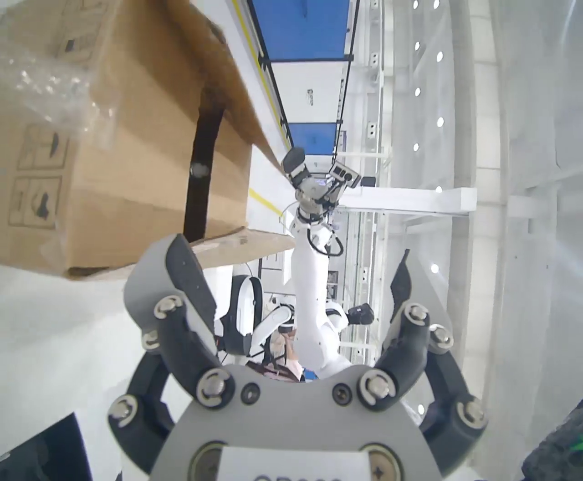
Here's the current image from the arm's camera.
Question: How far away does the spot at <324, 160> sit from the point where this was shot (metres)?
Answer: 4.99

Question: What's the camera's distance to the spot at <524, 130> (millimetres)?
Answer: 3751

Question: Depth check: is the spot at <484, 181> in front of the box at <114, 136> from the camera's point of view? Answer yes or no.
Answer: No

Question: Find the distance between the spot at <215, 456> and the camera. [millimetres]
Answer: 48

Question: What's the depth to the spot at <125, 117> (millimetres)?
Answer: 154

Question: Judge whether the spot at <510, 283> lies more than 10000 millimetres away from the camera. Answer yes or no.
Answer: No

